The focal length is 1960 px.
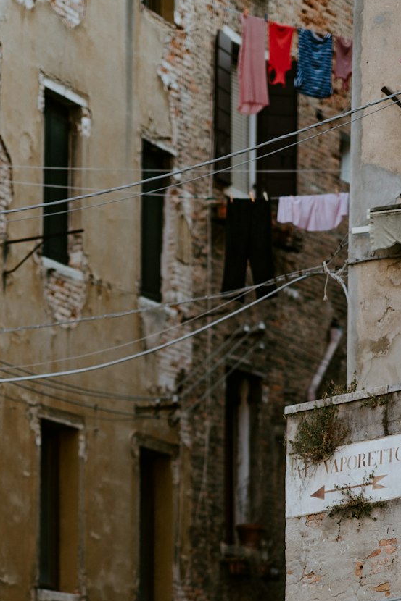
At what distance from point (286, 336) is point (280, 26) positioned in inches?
171

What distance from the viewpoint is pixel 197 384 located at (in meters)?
24.4

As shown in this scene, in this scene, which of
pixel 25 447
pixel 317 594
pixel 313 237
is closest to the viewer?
pixel 317 594

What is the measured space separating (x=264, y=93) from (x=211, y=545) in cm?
565

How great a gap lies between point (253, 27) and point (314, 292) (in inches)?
175

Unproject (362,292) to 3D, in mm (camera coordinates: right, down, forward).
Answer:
(1328, -61, 16210)

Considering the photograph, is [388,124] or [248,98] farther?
[248,98]

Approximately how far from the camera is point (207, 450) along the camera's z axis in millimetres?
24625

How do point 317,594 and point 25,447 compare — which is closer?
point 317,594

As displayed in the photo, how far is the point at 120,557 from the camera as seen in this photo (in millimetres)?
22741

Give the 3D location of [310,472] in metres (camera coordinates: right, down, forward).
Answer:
(0.83, 1.30, 14.83)

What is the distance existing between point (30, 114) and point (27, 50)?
72 cm

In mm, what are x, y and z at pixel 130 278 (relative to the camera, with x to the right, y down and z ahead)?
(-829, -263, 23415)

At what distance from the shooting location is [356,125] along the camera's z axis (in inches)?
643

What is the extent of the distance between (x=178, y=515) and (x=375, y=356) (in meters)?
8.30

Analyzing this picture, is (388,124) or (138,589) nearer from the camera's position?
(388,124)

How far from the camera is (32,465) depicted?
21361mm

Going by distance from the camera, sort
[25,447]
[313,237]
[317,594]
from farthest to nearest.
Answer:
[313,237] → [25,447] → [317,594]

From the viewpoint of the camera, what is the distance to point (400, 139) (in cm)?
1615

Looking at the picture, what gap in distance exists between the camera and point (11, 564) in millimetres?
20636

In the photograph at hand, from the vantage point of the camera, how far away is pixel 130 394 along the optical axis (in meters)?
23.2

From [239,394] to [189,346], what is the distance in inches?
63.4

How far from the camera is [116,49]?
77.7 feet
